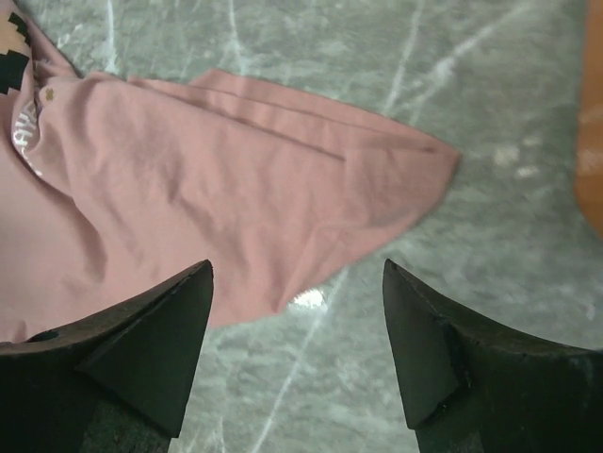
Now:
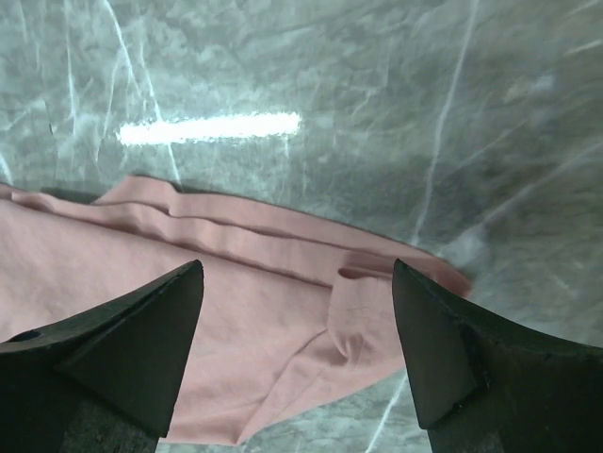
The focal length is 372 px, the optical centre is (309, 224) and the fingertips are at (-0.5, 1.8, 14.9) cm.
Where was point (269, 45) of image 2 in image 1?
out of view
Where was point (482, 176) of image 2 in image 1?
[455, 19]
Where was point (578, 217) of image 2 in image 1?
[527, 52]
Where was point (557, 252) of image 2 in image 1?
[511, 81]
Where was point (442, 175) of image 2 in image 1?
[425, 18]
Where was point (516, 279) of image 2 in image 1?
[479, 105]
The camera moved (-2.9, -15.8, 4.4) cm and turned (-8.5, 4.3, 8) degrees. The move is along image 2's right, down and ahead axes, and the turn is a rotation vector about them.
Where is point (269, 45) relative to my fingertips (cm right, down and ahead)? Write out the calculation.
Match in image 1: out of view, so can't triangulate
Depth: about 17.9 cm
Right of the camera = (x - centre x) * depth / focal length = (269 - 309) * 17.9 / 372 = -1.9 cm
Down from the camera = (y - centre y) * depth / focal length = (45 - 224) * 17.9 / 372 = -8.6 cm
From the fingertips = (right, down, depth) - fingertips = (-1.9, -8.6, 17.9) - (-0.5, 1.8, 14.9) = (-1.4, -10.4, 3.0) cm
Is that point where the fingertips would close? no
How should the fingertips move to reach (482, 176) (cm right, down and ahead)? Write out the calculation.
Match in image 1: (455, 19)
Lens distortion: small
With the camera's turn undone = (455, 19) rotated by (8.5, -4.3, -8) degrees = (401, -72)
Disparity in y = -72 - 176 = -248 px
Pixels from centre = -72 - 224 = -296 px
Depth = (focal length * move down - pixels from centre * move ahead) / disparity = (372 * (-15.8) - (-296) * 4.4) / (-248) = (-5877.6 - (-1302.4)) / (-248) = -4575.2 / (-248) = 18.4 cm
Right of the camera = (x - centre x) * depth / focal length = (482 - 309) * 18.4 / 372 = 8.6 cm
Down from the camera = (y - centre y) * depth / focal length = (176 - 224) * 18.4 / 372 = -2.4 cm
From the fingertips = (right, down, depth) - fingertips = (8.6, -2.4, 18.4) - (-0.5, 1.8, 14.9) = (9.1, -4.2, 3.5) cm
Is that point where the fingertips would close? no
